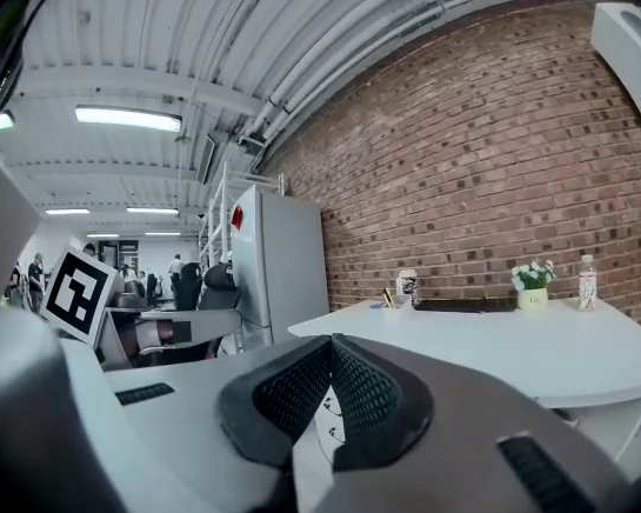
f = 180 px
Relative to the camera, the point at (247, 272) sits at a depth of 106 cm.
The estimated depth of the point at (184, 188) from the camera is 317 cm.
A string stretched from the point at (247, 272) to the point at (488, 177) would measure 138 cm.
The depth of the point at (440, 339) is 45 cm.
